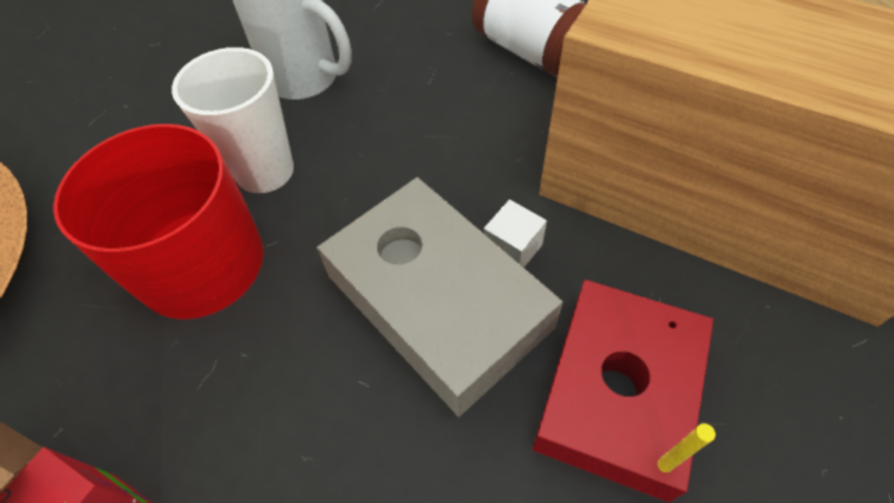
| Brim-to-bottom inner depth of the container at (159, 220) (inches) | 3 inches |
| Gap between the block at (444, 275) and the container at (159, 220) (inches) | 2 inches |
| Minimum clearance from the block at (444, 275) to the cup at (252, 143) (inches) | 4 inches |
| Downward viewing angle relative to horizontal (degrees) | 57° |
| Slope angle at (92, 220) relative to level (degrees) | 89° |
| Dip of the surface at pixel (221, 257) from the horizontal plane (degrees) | 88° |
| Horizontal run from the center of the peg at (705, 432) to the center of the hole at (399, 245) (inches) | 8 inches |
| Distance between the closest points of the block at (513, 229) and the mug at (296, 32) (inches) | 7 inches |
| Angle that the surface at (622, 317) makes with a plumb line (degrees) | 90° |
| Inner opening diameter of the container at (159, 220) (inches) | 4 inches |
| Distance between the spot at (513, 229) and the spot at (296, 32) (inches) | 10 inches |
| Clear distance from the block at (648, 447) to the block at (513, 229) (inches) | 2 inches |
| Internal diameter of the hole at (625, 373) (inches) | 1 inch |
